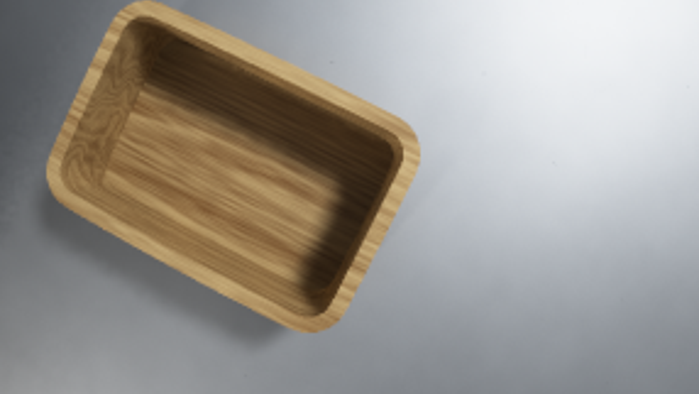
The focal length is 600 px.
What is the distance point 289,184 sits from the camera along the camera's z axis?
0.24 m

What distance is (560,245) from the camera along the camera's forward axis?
24.7 centimetres

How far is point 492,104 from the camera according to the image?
0.24m

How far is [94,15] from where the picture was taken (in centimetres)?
24.1

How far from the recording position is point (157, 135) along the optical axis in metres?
0.24

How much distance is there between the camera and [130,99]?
0.23m

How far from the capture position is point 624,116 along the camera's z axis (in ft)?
0.80

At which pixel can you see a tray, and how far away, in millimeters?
(233, 165), 241 millimeters

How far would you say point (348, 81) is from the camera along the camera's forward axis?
9.56 inches

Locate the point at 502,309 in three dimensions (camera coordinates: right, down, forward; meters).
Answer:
(0.065, 0.048, 0.248)
